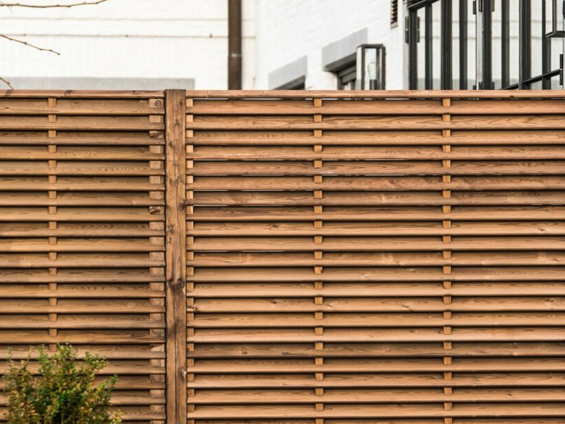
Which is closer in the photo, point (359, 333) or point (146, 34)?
point (359, 333)

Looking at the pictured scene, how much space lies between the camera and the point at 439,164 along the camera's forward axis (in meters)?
16.4

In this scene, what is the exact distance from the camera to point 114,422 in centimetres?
1447

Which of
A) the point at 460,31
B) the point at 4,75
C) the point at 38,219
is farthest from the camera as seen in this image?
the point at 4,75

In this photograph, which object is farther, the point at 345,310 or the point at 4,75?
the point at 4,75

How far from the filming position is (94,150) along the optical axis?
16.2 metres

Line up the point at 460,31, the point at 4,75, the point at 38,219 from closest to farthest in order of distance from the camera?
1. the point at 38,219
2. the point at 460,31
3. the point at 4,75

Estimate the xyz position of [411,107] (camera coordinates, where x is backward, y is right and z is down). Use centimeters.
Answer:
(-1644, 75, -61)

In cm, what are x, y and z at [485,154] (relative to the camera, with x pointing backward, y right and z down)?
(-1641, 117, -33)

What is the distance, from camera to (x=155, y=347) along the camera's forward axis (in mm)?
16144

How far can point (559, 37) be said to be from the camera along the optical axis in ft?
61.1

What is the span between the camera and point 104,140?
1623 cm

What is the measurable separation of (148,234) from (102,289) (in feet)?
1.37

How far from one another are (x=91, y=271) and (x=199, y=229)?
66 cm

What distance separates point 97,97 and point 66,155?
38cm

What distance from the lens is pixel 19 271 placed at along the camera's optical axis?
16090 mm

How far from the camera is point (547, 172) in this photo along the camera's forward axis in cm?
1638

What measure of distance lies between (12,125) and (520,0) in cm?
525

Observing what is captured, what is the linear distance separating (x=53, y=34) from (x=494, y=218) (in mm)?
14669

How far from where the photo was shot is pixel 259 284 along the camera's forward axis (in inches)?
642

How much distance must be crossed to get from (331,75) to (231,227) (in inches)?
448

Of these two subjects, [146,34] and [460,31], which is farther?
[146,34]

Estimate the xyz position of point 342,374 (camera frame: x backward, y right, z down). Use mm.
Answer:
(-16291, 345, 934)
